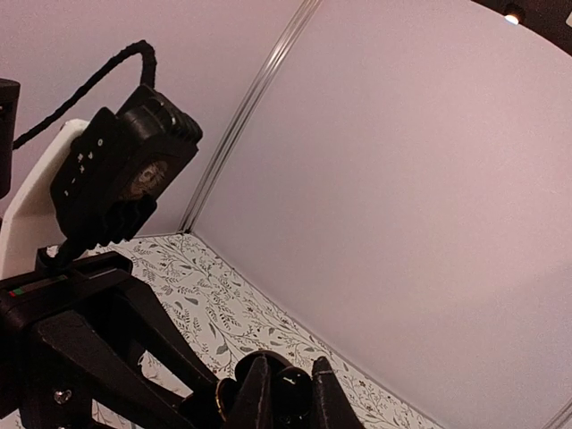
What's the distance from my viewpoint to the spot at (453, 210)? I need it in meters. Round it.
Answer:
0.59 meters
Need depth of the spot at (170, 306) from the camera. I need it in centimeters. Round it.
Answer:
54 centimeters
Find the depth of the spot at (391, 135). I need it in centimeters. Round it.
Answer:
65 centimeters
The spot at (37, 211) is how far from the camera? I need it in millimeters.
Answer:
82 millimeters
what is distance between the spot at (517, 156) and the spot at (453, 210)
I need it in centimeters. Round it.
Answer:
20 centimeters
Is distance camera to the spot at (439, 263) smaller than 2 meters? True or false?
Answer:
true
